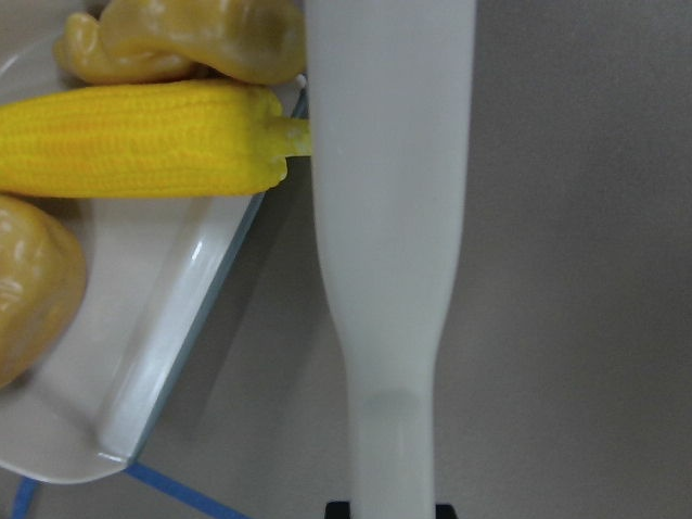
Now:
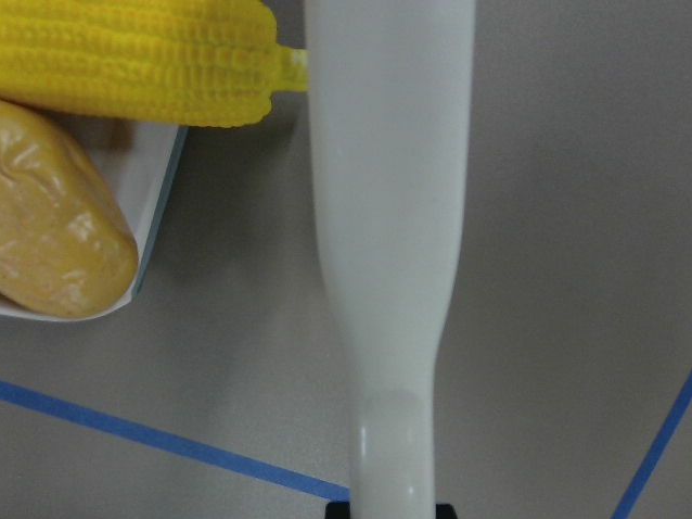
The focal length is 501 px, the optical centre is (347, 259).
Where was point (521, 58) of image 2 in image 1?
[585, 147]
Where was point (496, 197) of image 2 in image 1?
[556, 296]
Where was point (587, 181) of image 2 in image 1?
[670, 282]
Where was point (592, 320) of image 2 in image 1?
[678, 441]
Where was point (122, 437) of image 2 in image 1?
[175, 502]
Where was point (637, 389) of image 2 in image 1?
out of view
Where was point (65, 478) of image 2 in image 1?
out of view
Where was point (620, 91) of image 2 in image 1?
out of view
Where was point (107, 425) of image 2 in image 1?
[164, 490]
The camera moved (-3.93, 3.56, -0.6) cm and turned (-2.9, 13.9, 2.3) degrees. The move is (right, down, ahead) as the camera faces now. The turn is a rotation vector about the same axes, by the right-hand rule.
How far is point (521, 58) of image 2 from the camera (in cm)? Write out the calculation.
Match in image 1: (585, 147)
Lens distortion: small
With the camera's turn undone = (585, 147) rotated by (2.9, -13.9, -2.3) degrees = (446, 123)
Parallax in x = 446 - 521 = -75 px
Pixels from centre = 446 - 347 = 99 px
Depth = (focal length * move right - pixels from centre * move ahead) / parallax = (501 * (-3.93) - 99 * (-0.6)) / (-75) = (-1968.93 - (-59.4)) / (-75) = -1909.53 / (-75) = 25.5 cm
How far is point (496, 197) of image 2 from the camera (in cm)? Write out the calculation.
Match in image 1: (556, 296)
Lens distortion: small
With the camera's turn undone = (556, 296) rotated by (2.9, -13.9, -2.3) degrees = (425, 263)
Parallax in x = 425 - 496 = -71 px
Pixels from centre = 425 - 347 = 78 px
Depth = (focal length * move right - pixels from centre * move ahead) / parallax = (501 * (-3.93) - 78 * (-0.6)) / (-71) = (-1968.93 - (-46.8)) / (-71) = -1922.13 / (-71) = 27.1 cm
